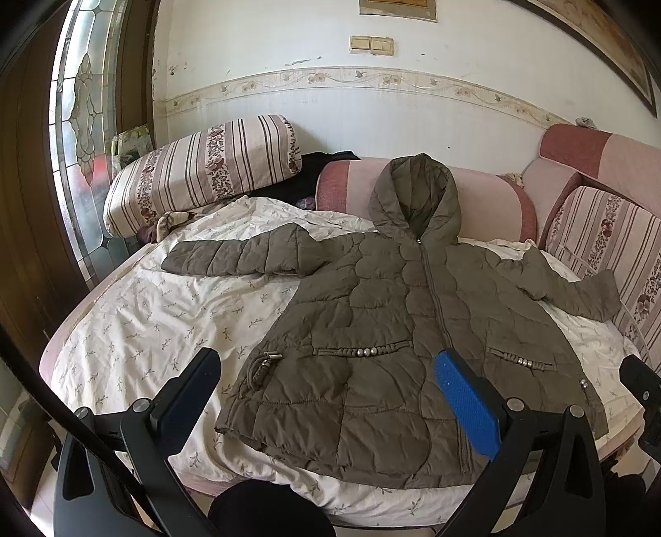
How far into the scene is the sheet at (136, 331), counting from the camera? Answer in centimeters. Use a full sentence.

Looking through the camera, the sheet at (136, 331) is about 36.2 centimeters away.

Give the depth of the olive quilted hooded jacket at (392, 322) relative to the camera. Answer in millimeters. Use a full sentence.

Relative to the camera, the olive quilted hooded jacket at (392, 322) sits at a depth of 386 millimeters.

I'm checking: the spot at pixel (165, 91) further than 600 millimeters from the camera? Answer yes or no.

yes

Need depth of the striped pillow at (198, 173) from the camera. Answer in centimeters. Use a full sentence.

In this image, the depth of the striped pillow at (198, 173) is roughly 69.7 centimeters.

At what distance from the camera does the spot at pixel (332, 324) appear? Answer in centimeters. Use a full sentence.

Seen from the camera, the spot at pixel (332, 324) lies at a depth of 38.5 centimeters.

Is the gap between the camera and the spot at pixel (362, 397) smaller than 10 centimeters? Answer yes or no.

no

